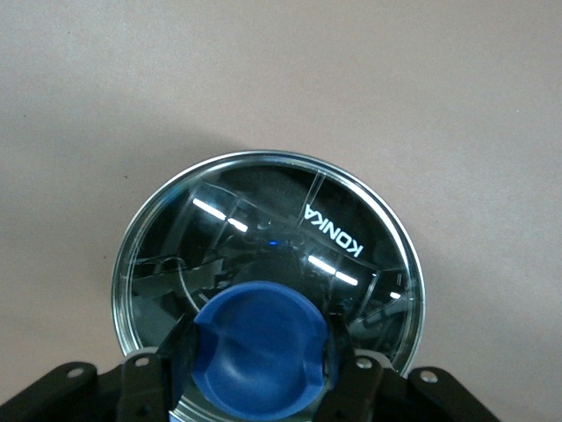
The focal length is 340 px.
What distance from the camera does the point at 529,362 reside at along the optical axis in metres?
0.272

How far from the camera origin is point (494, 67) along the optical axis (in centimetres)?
24.4

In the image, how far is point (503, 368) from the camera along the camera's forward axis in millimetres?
274

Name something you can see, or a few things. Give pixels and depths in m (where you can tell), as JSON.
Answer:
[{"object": "glass lid", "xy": [291, 238]}, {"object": "blue knob", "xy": [254, 357], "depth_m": 0.140}]

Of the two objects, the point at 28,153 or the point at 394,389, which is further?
the point at 28,153

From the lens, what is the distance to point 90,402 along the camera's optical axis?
3.99 inches

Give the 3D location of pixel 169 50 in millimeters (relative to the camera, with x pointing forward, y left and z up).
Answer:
(249, 84, 121)

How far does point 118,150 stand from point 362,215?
0.628 feet

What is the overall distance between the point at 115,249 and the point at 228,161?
15.0cm

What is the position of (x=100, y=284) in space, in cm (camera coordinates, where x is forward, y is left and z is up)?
(27.4, 14.8, -5.6)

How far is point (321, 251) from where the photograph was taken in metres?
0.187

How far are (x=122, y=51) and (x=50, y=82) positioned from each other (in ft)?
0.198

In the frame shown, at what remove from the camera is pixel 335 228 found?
186mm

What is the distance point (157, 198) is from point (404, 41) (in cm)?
20.3

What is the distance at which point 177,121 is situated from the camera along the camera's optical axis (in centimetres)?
25.5

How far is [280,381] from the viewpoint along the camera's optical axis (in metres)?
0.138

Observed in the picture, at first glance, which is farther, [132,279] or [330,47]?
[330,47]

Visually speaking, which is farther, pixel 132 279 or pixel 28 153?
pixel 28 153
